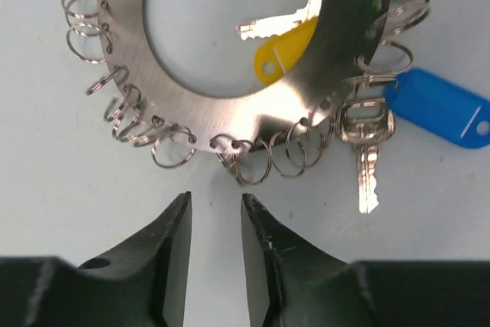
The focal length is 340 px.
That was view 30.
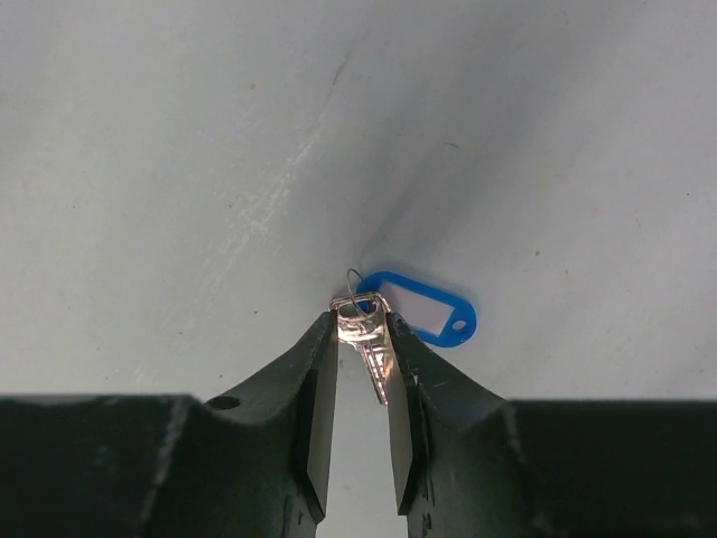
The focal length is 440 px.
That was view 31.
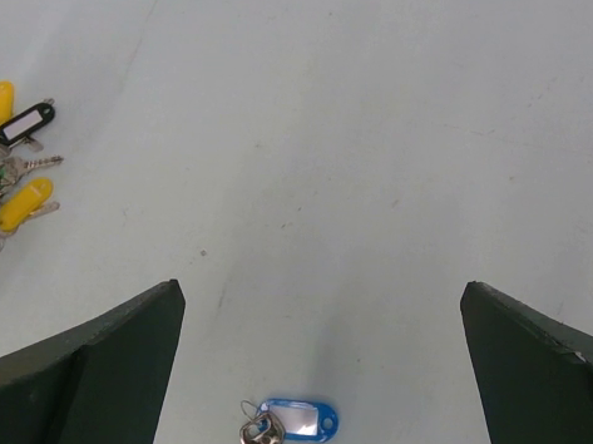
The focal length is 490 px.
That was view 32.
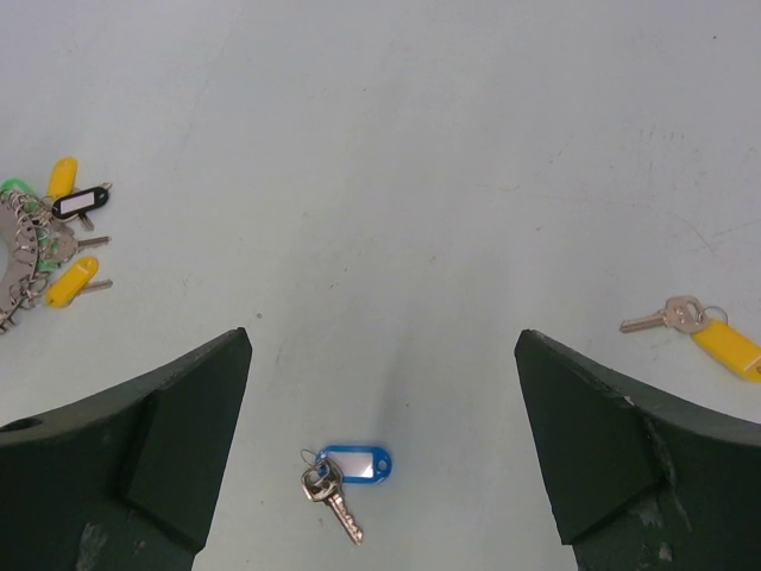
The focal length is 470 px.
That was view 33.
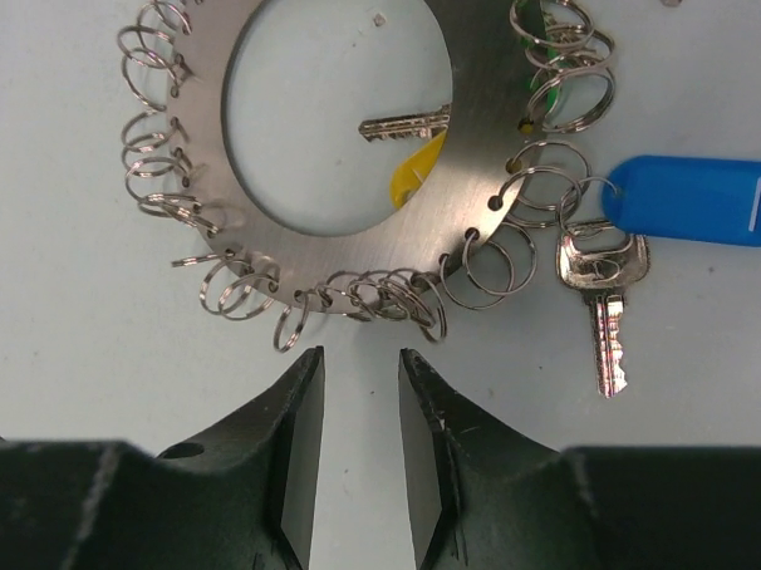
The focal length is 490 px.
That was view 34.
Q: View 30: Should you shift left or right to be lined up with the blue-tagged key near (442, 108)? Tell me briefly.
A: My answer: right.
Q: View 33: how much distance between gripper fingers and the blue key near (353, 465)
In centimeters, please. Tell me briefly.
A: Something like 17.4 centimetres.
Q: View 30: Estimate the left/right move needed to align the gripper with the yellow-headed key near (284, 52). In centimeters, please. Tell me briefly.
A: 3.3 centimetres right, roughly.
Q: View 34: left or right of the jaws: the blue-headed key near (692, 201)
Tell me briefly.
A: Right, as far as I can tell.
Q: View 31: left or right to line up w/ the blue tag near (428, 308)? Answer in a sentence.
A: For the blue tag near (428, 308), it's right.
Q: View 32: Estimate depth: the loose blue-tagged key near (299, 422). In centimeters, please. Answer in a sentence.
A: Its depth is about 28.7 centimetres.
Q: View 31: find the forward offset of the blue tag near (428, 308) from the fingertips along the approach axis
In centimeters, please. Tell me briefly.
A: About 1.8 centimetres along the axis.
